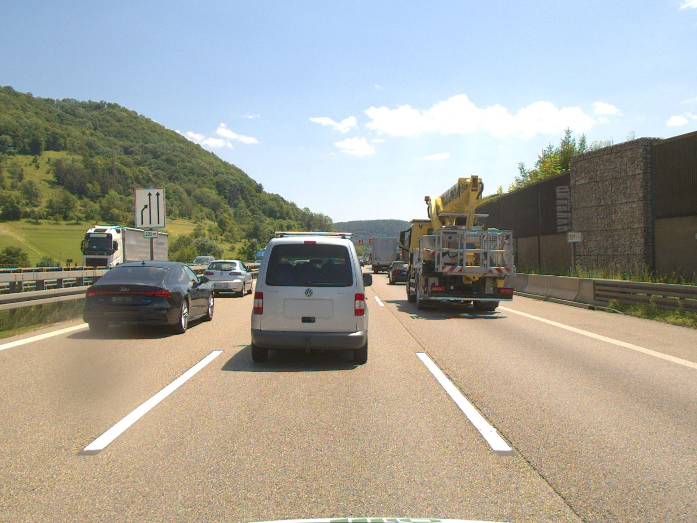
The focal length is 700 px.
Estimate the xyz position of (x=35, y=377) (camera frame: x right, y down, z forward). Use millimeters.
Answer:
(-3993, 1409, 8962)

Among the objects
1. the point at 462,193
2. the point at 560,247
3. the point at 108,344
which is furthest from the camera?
the point at 560,247

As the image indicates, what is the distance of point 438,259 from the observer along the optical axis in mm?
21551

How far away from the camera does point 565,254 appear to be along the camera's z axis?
33705 millimetres

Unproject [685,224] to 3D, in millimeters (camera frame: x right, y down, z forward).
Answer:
(12219, -1280, 25499)

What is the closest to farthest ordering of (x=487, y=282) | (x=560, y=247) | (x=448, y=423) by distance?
(x=448, y=423) → (x=487, y=282) → (x=560, y=247)

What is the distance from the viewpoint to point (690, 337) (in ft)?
46.5

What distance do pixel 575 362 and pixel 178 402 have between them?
241 inches

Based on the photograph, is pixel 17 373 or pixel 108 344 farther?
pixel 108 344

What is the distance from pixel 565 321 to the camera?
694 inches

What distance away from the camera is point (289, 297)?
31.6 ft

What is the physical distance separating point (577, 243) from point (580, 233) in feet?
8.47

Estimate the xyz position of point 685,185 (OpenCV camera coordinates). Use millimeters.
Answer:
(12238, -2620, 25501)

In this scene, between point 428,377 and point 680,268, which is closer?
point 428,377

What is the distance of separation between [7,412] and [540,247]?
3331 cm

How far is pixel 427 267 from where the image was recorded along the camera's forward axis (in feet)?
68.2

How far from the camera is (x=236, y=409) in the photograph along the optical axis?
7.17m

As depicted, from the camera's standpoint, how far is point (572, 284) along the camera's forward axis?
26540mm

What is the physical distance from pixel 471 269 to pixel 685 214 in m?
11.4

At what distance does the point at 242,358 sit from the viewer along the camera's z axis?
10.9 metres

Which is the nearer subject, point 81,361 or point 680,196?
point 81,361

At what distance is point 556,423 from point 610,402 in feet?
4.56

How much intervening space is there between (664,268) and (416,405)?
21338 mm
